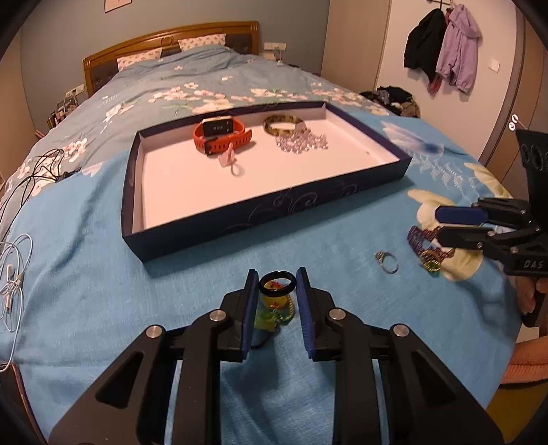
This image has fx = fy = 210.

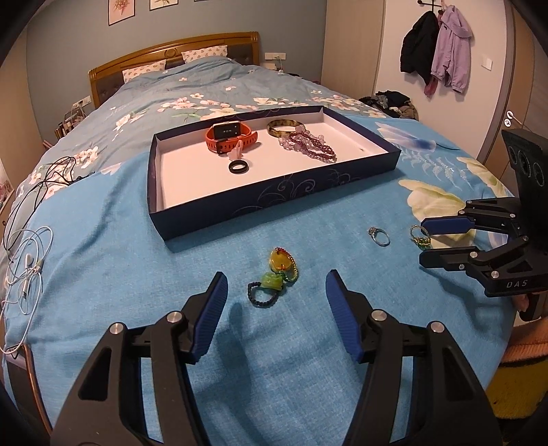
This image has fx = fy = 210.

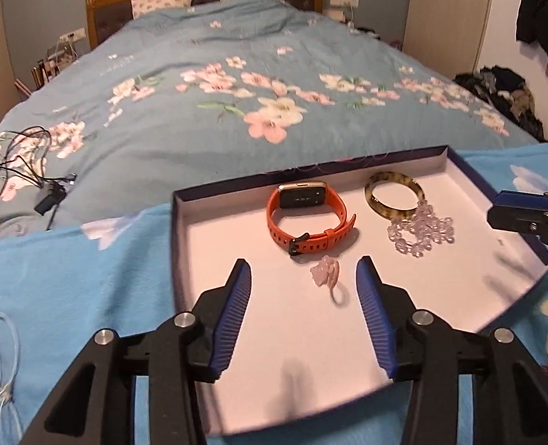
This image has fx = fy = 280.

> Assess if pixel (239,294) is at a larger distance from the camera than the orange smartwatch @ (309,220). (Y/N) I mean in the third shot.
N
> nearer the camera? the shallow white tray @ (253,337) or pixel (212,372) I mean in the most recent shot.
pixel (212,372)
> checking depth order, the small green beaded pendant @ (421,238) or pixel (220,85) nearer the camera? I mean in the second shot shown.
the small green beaded pendant @ (421,238)
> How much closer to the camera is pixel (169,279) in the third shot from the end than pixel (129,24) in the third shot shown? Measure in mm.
1158 mm
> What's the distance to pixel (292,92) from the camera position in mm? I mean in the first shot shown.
approx. 751 mm
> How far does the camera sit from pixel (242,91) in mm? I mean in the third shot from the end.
approx. 727 mm
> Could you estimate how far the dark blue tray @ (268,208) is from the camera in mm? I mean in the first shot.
approx. 157 mm
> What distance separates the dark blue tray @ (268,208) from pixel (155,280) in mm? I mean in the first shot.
approx. 99 mm
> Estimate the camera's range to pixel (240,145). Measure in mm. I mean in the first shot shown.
approx. 239 mm
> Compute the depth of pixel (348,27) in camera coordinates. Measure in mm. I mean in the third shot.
approx. 1226 mm
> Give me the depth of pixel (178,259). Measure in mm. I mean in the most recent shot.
approx. 194 mm
